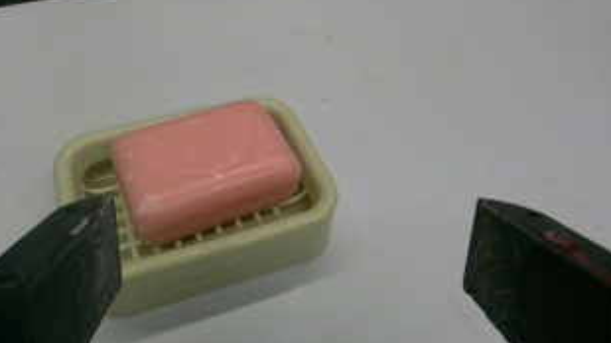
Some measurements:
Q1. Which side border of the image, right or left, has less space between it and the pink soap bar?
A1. left

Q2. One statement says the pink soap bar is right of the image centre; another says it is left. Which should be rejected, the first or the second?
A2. the first

